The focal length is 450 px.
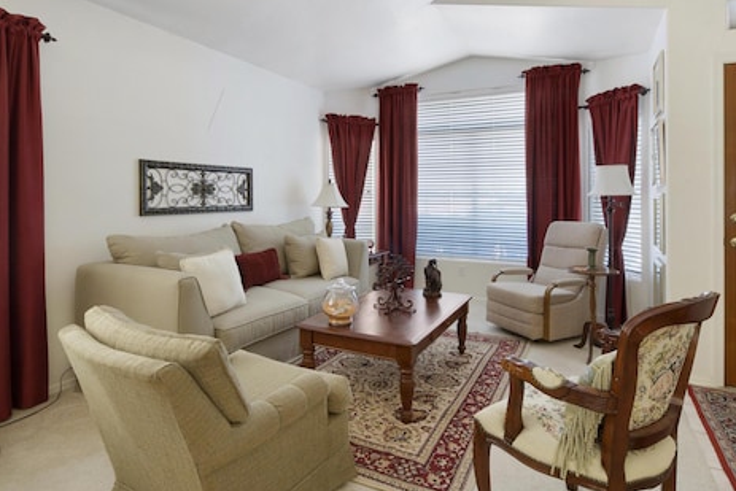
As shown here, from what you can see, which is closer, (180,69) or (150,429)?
(150,429)

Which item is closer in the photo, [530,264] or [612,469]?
[612,469]

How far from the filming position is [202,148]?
4.04 metres

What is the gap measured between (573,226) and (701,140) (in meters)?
1.47

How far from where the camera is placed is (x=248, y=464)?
63.9 inches

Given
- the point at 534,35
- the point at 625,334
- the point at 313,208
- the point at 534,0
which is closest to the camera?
the point at 625,334

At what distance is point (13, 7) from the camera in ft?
8.83

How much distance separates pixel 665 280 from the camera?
10.5ft

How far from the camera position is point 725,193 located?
9.27ft

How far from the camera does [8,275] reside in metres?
2.65

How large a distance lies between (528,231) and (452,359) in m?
2.02

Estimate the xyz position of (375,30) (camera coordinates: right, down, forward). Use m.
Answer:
(0.08, -1.94, 4.00)

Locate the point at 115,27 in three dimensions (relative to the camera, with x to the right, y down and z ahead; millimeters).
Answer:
(-1816, -1574, 3239)

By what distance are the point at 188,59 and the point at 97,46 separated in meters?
0.80

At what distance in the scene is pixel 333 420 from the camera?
2.00 metres

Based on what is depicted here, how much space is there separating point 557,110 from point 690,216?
203 centimetres

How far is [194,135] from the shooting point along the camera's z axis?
3946 millimetres

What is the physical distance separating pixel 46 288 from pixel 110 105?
4.32 ft

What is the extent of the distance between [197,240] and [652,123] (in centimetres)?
400

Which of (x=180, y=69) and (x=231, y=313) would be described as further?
(x=180, y=69)

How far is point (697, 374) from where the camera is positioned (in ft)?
9.73

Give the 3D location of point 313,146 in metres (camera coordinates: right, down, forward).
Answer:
(-0.66, -1.23, 5.56)

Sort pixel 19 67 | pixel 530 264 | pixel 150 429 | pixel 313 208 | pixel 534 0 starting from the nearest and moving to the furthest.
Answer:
pixel 150 429 < pixel 19 67 < pixel 534 0 < pixel 530 264 < pixel 313 208
